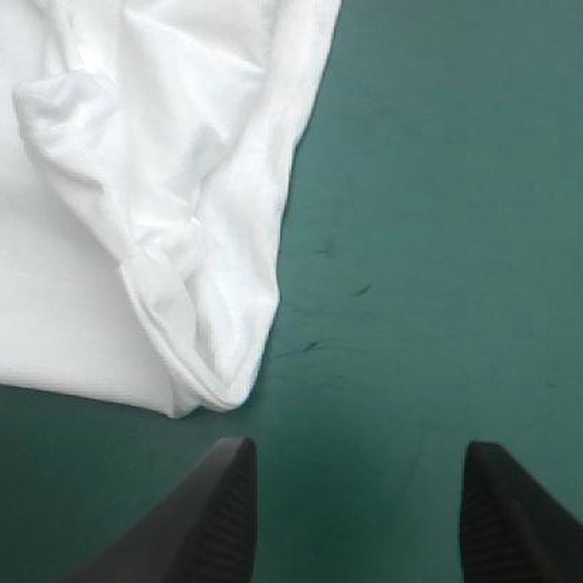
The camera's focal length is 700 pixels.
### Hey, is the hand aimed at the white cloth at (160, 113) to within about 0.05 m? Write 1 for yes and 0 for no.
0

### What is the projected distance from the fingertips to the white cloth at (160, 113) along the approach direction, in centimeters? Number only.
20.4

